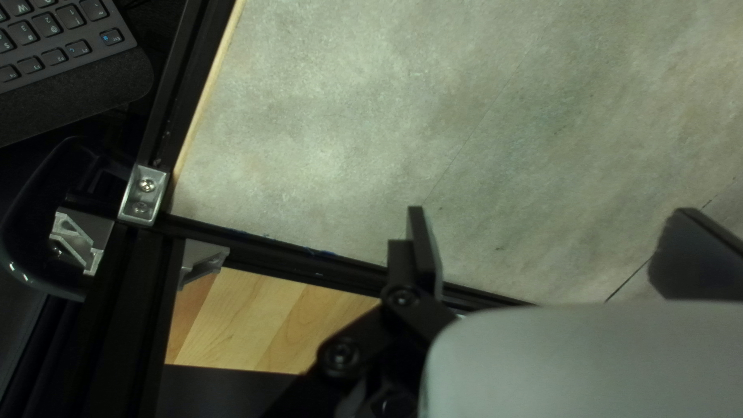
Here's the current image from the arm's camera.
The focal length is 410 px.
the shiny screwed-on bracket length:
3.4 cm
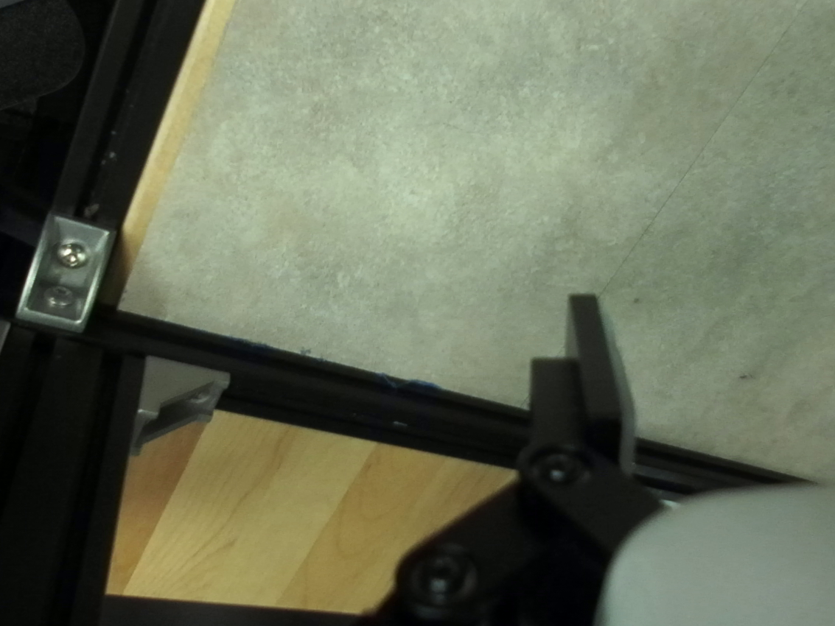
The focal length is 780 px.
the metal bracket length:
3.4 cm
